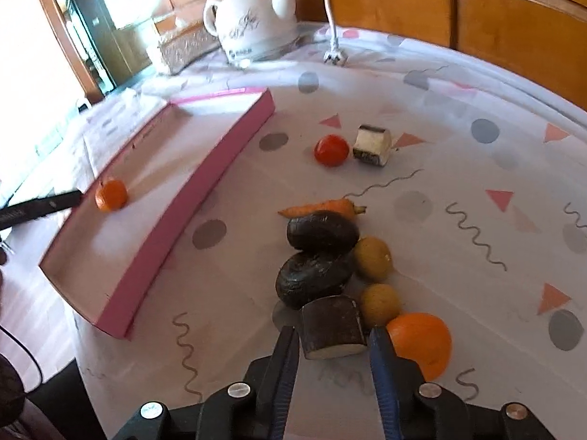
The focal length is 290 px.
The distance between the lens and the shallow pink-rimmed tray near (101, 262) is 231 mm.
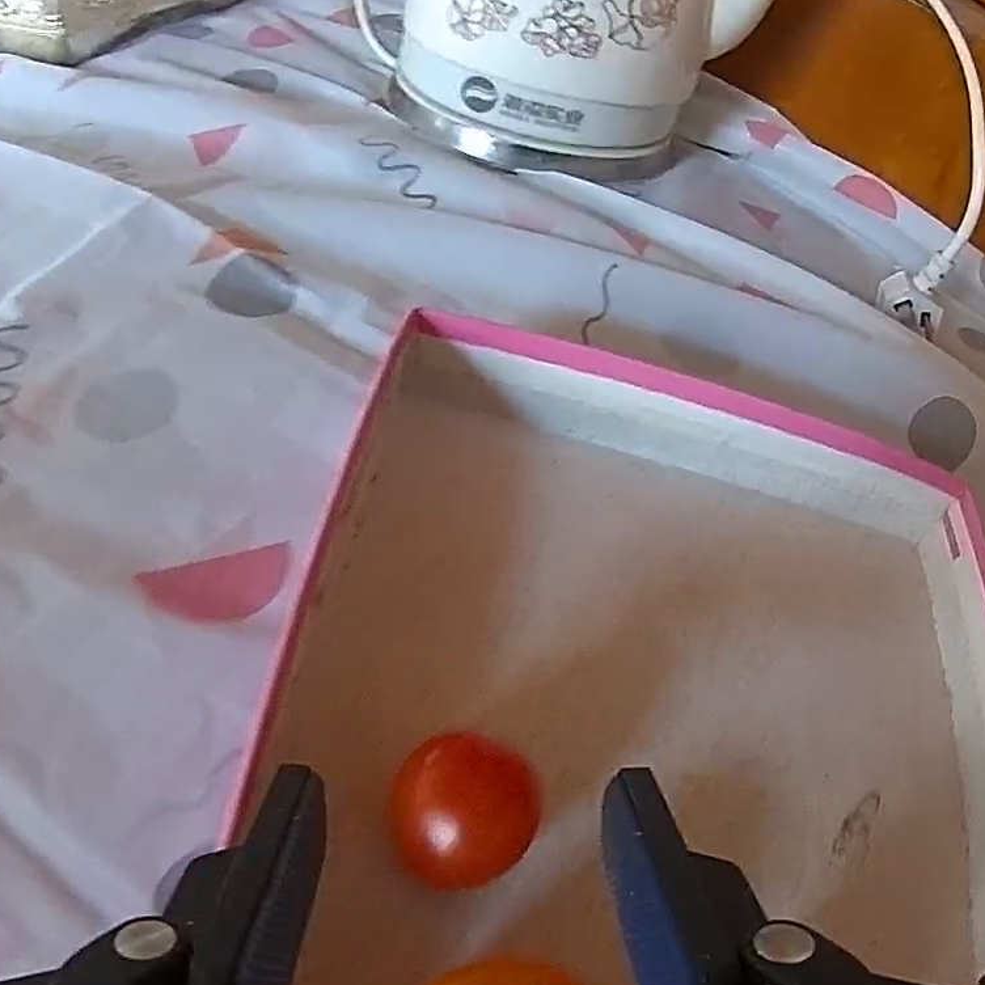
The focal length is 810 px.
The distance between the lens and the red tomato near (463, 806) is 147 mm.
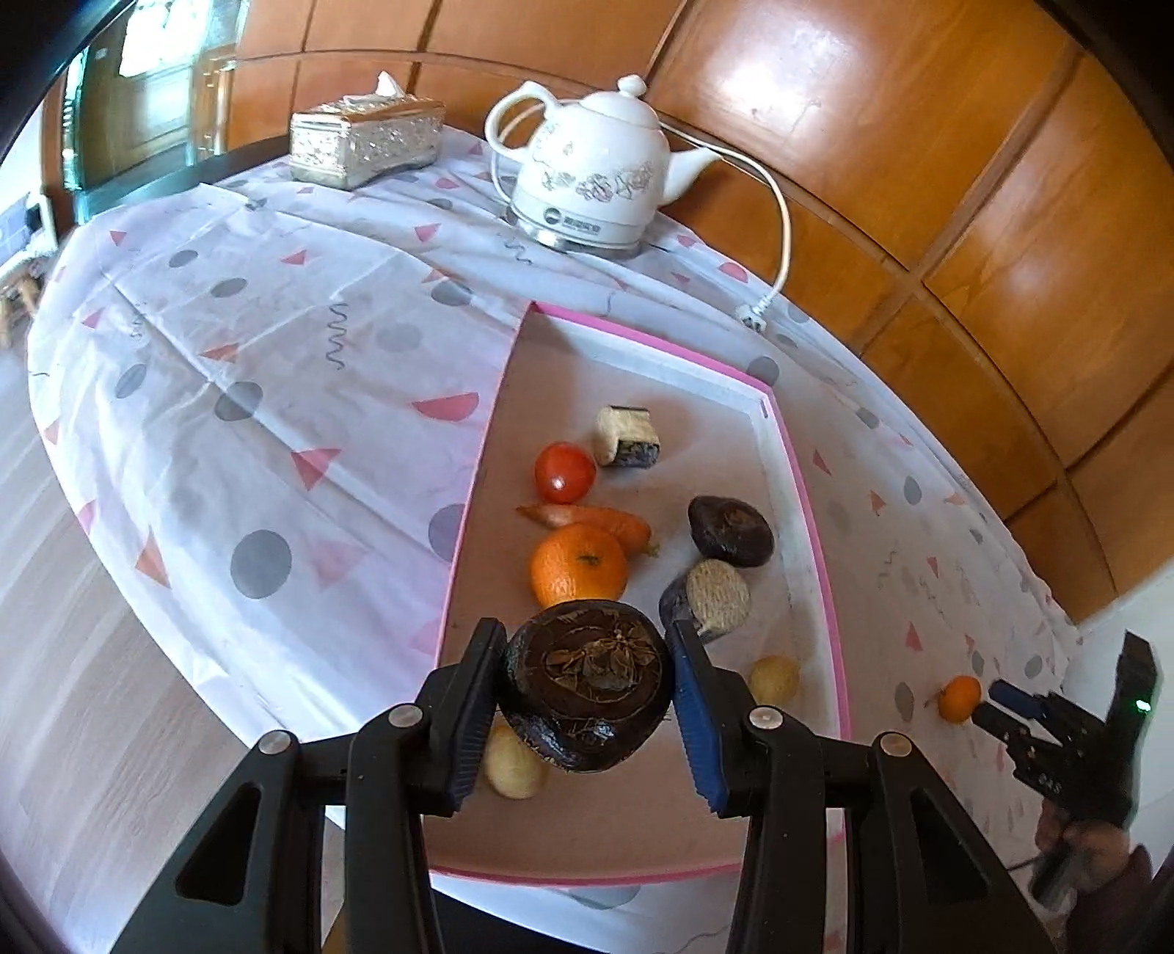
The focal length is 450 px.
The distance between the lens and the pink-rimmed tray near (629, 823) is 151 mm.
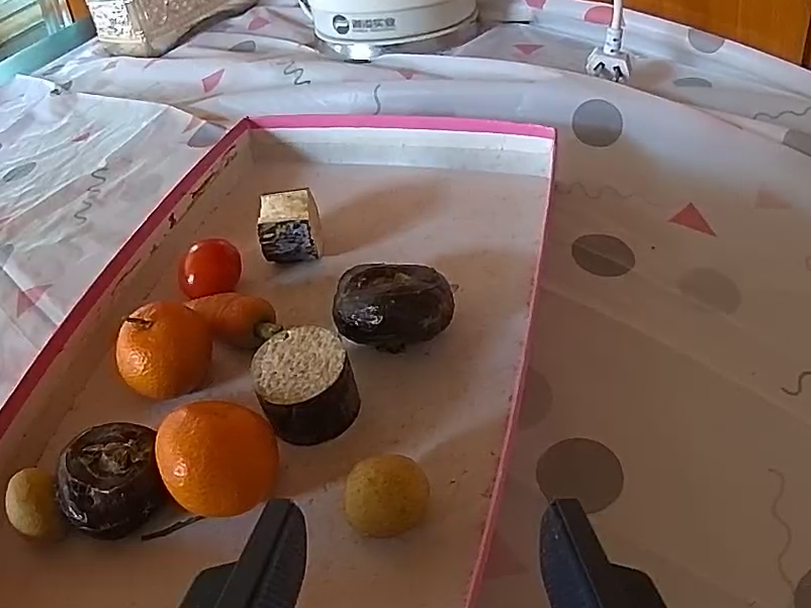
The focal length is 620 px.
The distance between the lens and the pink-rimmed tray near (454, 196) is 321 mm.
